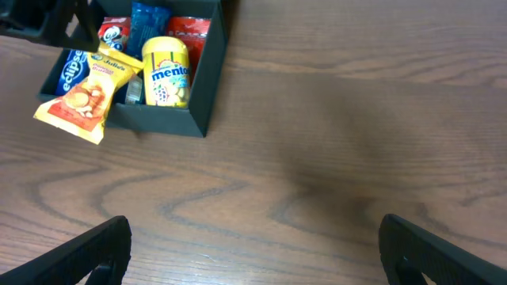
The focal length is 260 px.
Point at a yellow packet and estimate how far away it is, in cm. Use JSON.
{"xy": [74, 112], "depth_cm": 27.2}
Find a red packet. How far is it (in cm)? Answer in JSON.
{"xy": [187, 28], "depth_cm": 38.4}
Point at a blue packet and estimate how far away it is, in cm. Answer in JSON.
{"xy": [150, 17], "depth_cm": 36.5}
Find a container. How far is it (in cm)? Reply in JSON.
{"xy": [139, 118], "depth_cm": 32.4}
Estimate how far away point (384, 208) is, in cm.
30.7
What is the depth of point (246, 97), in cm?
38.3
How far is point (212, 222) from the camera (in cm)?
31.3
